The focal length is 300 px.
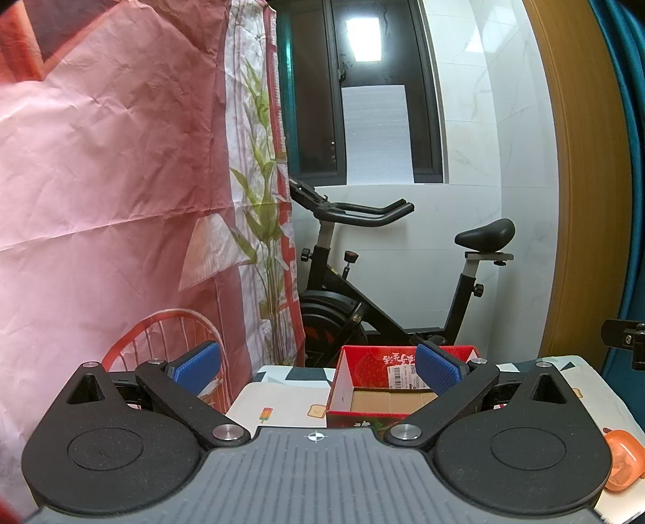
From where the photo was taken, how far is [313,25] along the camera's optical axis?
128.8 cm

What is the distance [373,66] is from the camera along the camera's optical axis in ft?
4.18

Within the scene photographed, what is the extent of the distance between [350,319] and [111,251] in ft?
3.08

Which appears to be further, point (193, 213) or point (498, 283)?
point (498, 283)

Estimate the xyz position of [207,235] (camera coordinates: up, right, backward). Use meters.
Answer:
(0.067, -0.207, -0.540)

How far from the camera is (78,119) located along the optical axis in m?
0.23

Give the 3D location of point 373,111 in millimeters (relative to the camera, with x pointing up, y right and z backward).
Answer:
(794, 284, -1338)

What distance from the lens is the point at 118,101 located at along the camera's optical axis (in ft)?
0.95

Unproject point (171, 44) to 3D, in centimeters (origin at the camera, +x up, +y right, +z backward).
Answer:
(38.4, -24.7, -35.8)

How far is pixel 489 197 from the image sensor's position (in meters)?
1.19

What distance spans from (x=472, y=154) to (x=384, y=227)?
542 millimetres

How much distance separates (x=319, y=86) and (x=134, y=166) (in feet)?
4.46

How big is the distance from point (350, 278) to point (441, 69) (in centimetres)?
110.2

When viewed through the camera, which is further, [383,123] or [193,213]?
[383,123]

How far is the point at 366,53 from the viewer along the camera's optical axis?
1.26 metres

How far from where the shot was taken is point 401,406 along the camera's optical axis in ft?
1.96

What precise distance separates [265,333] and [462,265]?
0.96 m

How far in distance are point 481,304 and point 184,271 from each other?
1339 millimetres

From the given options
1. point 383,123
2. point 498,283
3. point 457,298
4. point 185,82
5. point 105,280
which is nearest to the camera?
point 105,280

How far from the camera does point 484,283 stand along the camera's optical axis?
1.29 meters

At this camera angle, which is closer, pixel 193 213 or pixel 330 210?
pixel 193 213

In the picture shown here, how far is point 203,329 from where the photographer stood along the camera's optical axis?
53.1cm

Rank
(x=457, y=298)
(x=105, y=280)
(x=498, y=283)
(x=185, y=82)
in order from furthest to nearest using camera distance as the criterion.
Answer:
1. (x=498, y=283)
2. (x=457, y=298)
3. (x=185, y=82)
4. (x=105, y=280)
